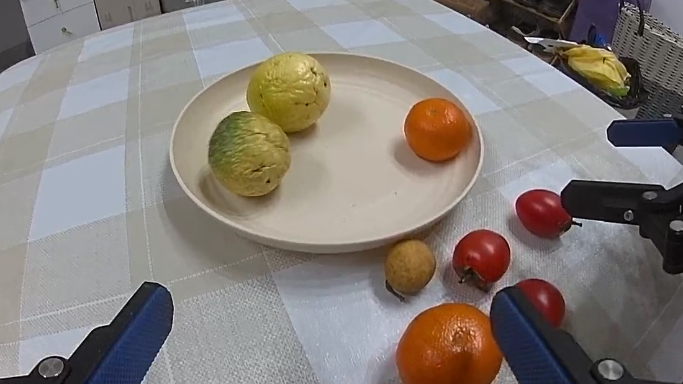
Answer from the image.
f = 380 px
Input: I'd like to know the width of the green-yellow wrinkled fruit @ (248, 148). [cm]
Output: 4.4 centimetres
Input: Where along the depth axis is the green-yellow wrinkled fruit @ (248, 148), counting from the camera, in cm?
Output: 19.1 centimetres
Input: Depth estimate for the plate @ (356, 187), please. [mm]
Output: 224 millimetres
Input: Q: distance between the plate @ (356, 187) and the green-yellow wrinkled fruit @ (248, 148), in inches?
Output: 2.7 inches
